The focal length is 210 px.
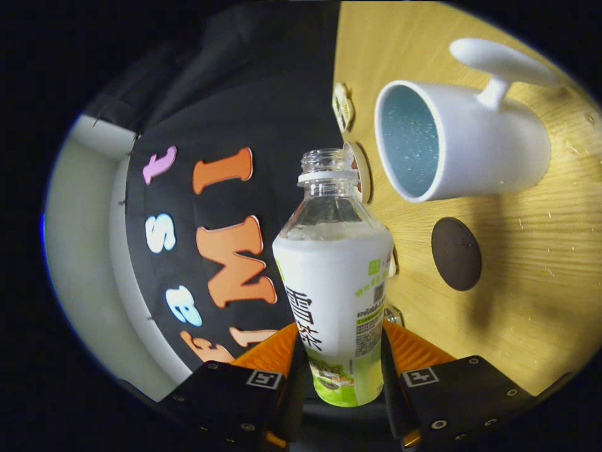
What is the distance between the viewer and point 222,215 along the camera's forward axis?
29.22 inches

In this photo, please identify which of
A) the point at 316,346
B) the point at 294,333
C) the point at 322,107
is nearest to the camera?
the point at 316,346

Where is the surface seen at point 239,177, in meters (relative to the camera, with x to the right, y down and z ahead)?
(-0.237, -0.206, 0.738)

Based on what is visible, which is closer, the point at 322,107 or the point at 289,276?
the point at 289,276

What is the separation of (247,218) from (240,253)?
14.5 centimetres

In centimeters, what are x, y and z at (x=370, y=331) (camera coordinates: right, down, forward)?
(3.4, 6.4, 9.0)

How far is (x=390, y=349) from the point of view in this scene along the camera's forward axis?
8.6 centimetres

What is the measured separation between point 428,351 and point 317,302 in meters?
0.070

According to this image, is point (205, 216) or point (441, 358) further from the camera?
point (205, 216)

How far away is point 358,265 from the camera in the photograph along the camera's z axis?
3.06 inches

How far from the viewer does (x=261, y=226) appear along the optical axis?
706 millimetres

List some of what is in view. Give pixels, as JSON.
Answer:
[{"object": "wooden worktop", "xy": [563, 282]}]

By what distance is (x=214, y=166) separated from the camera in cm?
77.2

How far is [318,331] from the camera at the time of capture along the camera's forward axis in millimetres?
90

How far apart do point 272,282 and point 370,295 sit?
65.0 centimetres

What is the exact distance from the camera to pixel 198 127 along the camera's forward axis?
2.693 ft

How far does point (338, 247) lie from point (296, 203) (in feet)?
2.025

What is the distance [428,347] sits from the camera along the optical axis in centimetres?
7.7
